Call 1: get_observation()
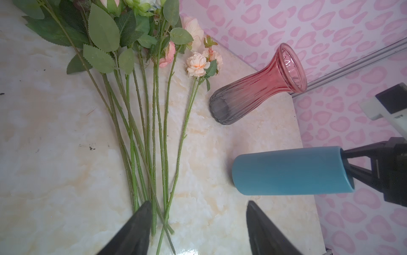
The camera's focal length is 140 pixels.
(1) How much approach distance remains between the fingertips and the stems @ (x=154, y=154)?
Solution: It's 170 mm.
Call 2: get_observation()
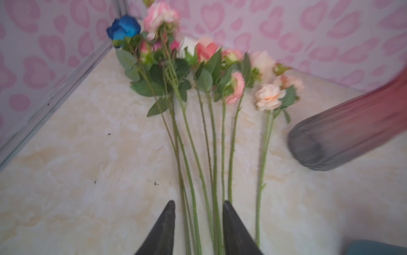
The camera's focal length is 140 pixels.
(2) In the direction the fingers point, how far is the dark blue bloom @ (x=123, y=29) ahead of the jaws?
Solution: Around 295 mm forward.
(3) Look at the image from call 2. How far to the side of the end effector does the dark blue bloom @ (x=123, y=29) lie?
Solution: Looks like 153 mm to the left.
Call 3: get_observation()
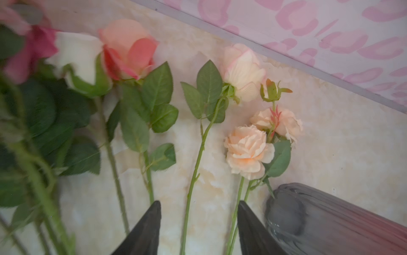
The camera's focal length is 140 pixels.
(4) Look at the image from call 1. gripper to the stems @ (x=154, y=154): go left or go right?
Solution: My answer: left.
